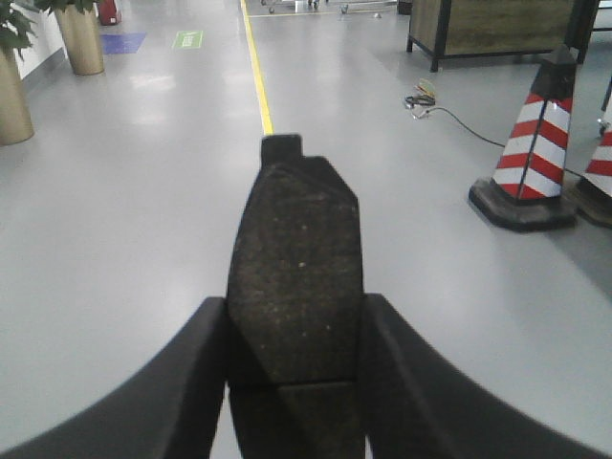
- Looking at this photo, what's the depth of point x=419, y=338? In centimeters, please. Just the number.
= 10.3
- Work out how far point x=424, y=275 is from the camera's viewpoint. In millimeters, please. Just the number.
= 1638
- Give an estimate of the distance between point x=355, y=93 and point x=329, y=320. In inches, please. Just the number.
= 128.1
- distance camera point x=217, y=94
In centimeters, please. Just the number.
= 329.1
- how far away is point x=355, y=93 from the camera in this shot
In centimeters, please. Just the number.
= 324.1
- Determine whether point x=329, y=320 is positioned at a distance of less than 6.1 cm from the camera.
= no
